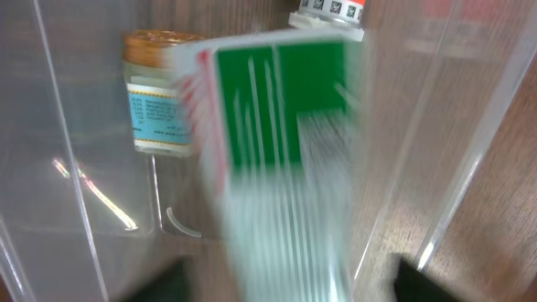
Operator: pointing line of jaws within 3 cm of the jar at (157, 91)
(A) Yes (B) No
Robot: B
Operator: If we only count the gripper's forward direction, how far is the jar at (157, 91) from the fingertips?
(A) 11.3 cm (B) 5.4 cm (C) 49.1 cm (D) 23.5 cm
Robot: B
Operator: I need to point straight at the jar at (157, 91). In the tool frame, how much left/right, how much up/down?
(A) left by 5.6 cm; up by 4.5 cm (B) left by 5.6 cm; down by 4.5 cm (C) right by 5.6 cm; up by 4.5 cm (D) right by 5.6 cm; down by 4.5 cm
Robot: A
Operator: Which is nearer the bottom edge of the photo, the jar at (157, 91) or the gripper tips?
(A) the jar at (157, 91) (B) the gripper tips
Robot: B
